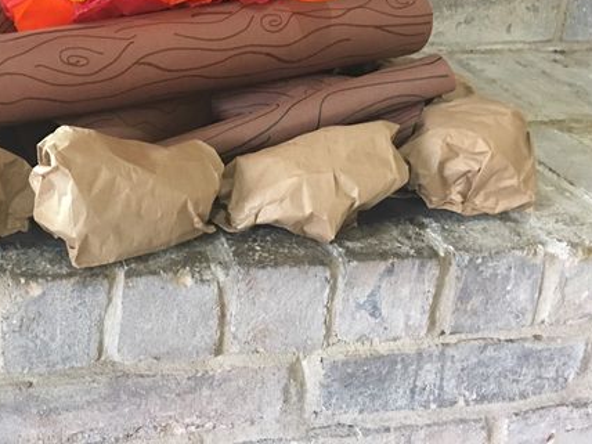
[INFO] range to the paper campfire decoration located at (x=145, y=60): 1.32 m
[INFO] longest extent of the crumpled brown paper bag located at (x=122, y=194): 0.16 m
